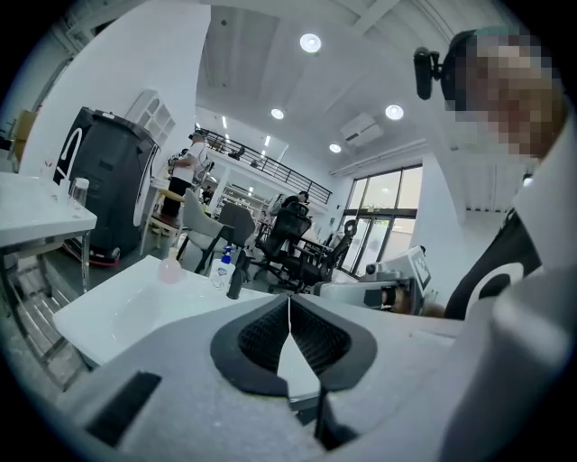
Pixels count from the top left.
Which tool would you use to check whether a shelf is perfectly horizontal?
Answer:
A spirit level
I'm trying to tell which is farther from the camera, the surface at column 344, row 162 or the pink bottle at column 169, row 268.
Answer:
The surface at column 344, row 162 is further.
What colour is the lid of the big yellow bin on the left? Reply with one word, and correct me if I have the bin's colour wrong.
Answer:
Black
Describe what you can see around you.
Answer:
Your gripper jaws are in front, with a few bottles just beyond them and a person close by on the right. Further back there are office chairs, people, and tall windows, with a railing along an upper level. Round lights are set in the high ceiling.
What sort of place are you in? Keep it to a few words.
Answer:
A bright indoor workspace
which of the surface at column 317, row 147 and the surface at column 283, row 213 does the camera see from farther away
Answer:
Farther: the surface at column 317, row 147
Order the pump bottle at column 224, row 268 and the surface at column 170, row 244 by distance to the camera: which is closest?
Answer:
The pump bottle at column 224, row 268, I think.
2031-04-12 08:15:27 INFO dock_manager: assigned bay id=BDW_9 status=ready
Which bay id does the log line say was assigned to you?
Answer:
The assigned bay id is BDW_9.
